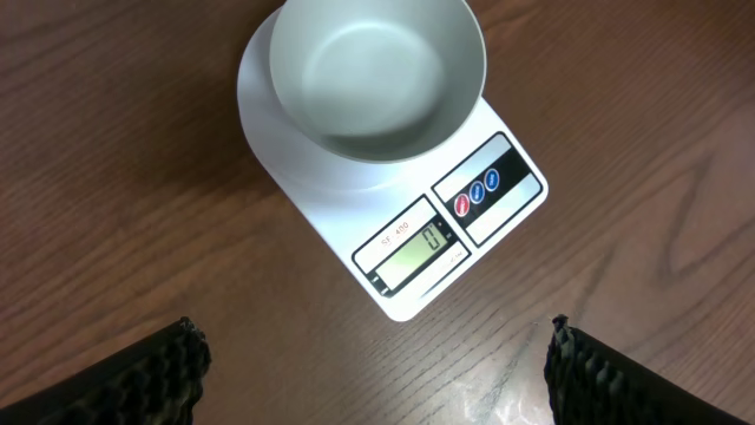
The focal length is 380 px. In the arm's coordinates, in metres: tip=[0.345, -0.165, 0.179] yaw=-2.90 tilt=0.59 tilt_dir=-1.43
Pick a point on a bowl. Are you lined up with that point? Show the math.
Bowl: pixel (375, 73)
Going straight down, the gripper lands at: (360, 293)
Error right in the picture ≈ 0.006 m
Error up in the picture ≈ 0.146 m
Picture right, in the arm's axes = (cos(yaw), sin(yaw)) = (cos(-2.90), sin(-2.90)) = (-0.971, -0.239)
Picture up, in the arm's axes = (-sin(yaw), cos(yaw)) = (0.239, -0.971)
Move = error right × picture right + error up × picture up = 0.006 × (-0.971, -0.239) + 0.146 × (0.239, -0.971) = (0.029, -0.143) m
Target = tip + move = (0.345, -0.165) + (0.029, -0.143) = (0.374, -0.308) m
Distance to move = √(0.029² + (-0.143)²) = 0.146 m
Lined up (within 0.02 m)? 0.146 ≥ 0.02, so no
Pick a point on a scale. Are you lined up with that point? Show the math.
Scale: pixel (401, 224)
Going straight down, the gripper lands at: (360, 293)
Error right in the picture ≈ 0.026 m
Error up in the picture ≈ 0.048 m
Picture right, in the arm's axes = (cos(yaw), sin(yaw)) = (cos(-2.90), sin(-2.90)) = (-0.971, -0.239)
Picture up, in the arm's axes = (-sin(yaw), cos(yaw)) = (0.239, -0.971)
Move = error right × picture right + error up × picture up = 0.026 × (-0.971, -0.239) + 0.048 × (0.239, -0.971) = (-0.014, -0.053) m
Target = tip + move = (0.345, -0.165) + (-0.014, -0.053) = (0.331, -0.218) m
Distance to move = √((-0.014)² + (-0.053)²) = 0.055 m
Lined up (within 0.02 m)? 0.055 ≥ 0.02, so no
